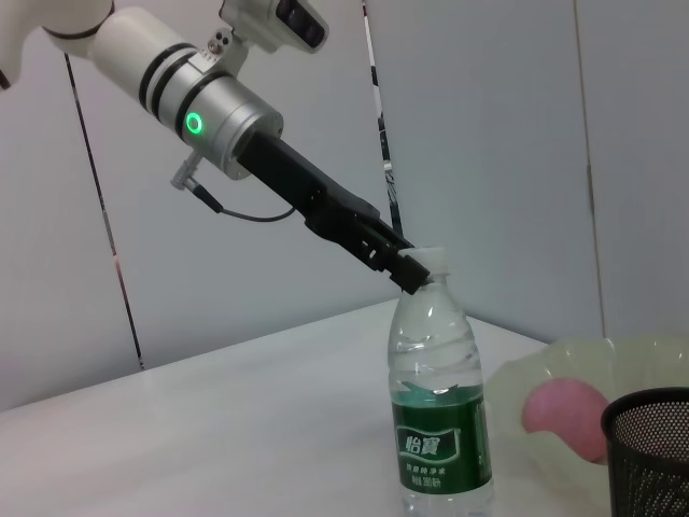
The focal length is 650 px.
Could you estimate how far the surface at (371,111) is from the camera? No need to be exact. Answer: approx. 966 millimetres
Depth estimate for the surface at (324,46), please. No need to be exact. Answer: approx. 925 millimetres
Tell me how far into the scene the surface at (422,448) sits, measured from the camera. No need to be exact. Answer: approx. 419 millimetres
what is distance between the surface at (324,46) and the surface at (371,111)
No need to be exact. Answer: approx. 114 millimetres
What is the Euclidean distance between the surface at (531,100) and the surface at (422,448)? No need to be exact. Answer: approx. 414 millimetres
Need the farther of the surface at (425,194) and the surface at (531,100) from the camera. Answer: the surface at (425,194)
